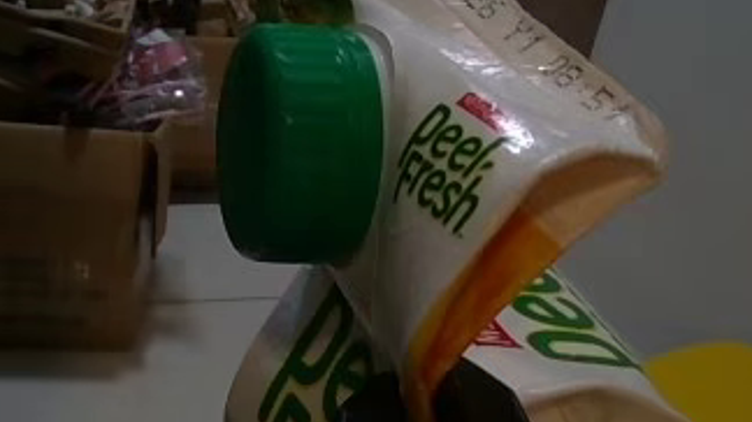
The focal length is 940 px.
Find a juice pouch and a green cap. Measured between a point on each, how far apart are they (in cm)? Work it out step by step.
Juice pouch: at (423, 147), depth ≈ 10.1 cm
Green cap: at (300, 124), depth ≈ 10.2 cm
Difference in the image plane ≈ 1.4 cm
Depth difference = 10.2 - 10.1 = 0.1 cm
Straight-line distance = sqrt(difference in the image plane^2 + depth difference^2) = sqrt(1.4^2 + 0.1^2) = 1.4 cm
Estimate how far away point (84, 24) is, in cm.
107.8
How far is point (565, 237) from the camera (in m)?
0.09
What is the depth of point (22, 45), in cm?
107.6
